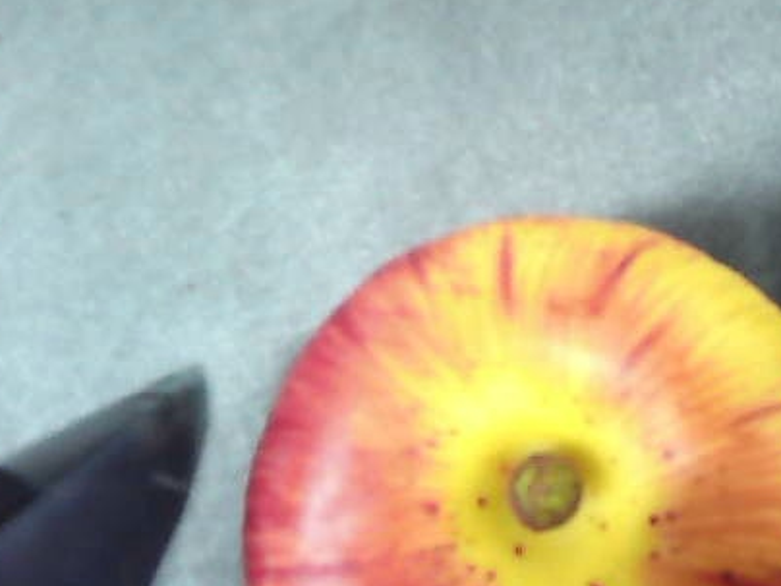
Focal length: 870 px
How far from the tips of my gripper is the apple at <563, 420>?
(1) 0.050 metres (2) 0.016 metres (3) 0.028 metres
1
